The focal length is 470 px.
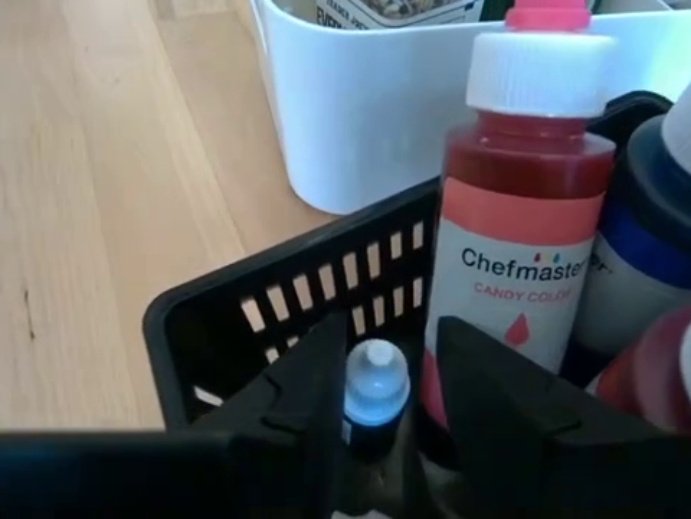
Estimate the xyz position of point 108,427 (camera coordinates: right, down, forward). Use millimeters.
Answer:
(-68, 48, 136)

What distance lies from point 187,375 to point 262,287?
2.6cm

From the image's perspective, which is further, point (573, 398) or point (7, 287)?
point (7, 287)

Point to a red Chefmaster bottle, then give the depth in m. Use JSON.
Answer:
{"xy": [514, 216], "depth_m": 0.094}

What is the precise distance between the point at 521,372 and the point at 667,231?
4.4 cm

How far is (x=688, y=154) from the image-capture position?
8.7cm

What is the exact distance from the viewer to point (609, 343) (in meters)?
0.11

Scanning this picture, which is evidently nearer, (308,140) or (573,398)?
(573,398)

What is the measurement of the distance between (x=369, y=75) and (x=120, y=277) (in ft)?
0.36

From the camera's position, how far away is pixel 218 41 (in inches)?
9.97

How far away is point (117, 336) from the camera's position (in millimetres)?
152

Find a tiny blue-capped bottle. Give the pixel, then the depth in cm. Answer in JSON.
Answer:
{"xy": [376, 378], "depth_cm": 10.7}

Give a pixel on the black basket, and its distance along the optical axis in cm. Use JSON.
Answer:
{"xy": [267, 325], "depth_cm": 12.0}

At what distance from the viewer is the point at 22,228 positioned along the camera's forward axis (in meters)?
0.17

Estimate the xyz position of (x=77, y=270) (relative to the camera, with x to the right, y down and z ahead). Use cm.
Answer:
(-9.4, 0.4, 16.5)

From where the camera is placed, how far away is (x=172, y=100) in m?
0.22

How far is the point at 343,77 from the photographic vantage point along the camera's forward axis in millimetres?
136

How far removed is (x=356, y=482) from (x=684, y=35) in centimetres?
17.5

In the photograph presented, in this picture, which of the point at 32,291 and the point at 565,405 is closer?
the point at 565,405

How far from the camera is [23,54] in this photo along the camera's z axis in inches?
9.24
